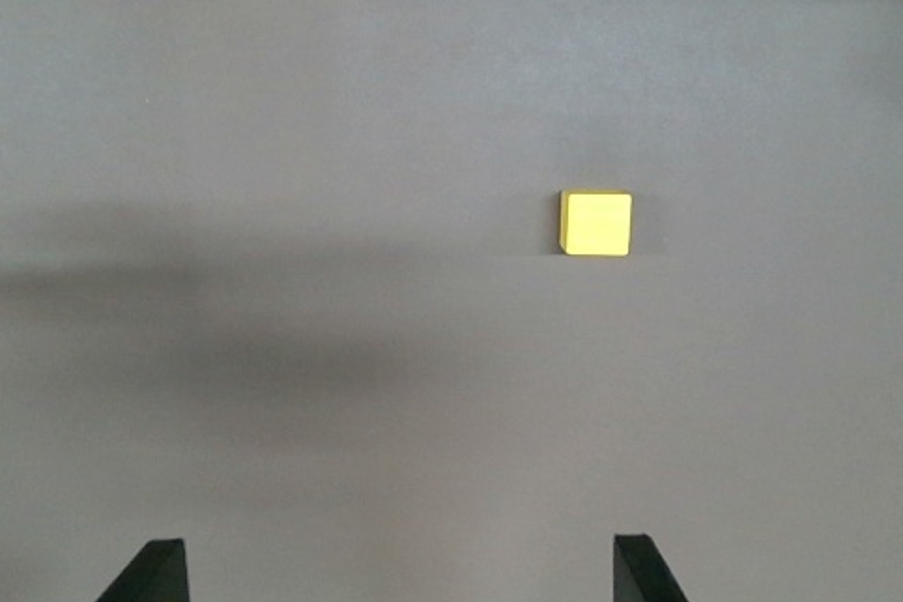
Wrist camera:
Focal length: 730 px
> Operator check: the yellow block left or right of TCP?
Right.
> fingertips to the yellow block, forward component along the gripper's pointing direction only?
42.3 cm.
